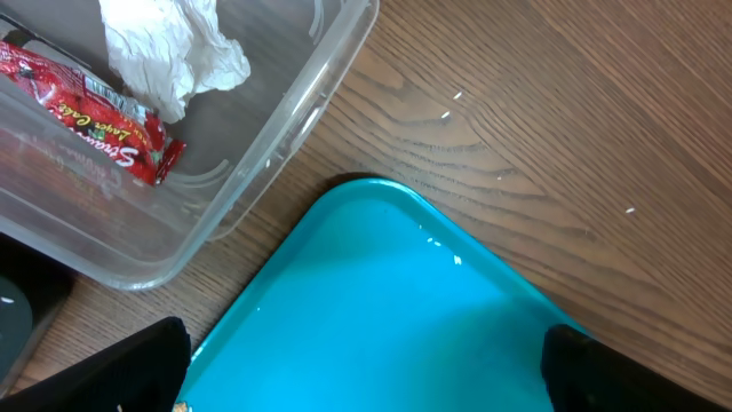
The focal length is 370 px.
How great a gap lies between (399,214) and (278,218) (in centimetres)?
8.0

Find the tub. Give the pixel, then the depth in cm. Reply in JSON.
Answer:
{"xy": [275, 136], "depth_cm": 13.4}

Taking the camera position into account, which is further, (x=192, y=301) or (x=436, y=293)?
(x=436, y=293)

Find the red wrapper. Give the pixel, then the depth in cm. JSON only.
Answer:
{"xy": [87, 109], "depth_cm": 18.9}

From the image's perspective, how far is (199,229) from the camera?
13.8cm

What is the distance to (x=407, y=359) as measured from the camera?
0.272 metres

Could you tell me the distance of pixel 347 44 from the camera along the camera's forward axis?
9.02 inches

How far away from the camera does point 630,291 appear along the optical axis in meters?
0.292

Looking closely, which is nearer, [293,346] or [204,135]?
[204,135]

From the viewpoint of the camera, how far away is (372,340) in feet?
0.870

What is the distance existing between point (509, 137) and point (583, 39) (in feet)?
0.275

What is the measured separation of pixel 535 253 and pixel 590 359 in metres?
0.213

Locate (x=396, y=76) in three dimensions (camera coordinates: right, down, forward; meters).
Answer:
(0.019, -0.084, 0.239)

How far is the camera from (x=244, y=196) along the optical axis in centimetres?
23.5

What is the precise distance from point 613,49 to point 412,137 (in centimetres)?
15.6

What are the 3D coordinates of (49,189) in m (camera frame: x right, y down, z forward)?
(-0.187, -0.011, 0.217)

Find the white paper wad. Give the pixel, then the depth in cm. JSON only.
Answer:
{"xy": [172, 52], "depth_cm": 17.7}

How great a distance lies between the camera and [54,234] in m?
0.132

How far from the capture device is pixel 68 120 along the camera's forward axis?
7.58 inches

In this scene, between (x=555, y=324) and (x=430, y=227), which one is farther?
(x=555, y=324)
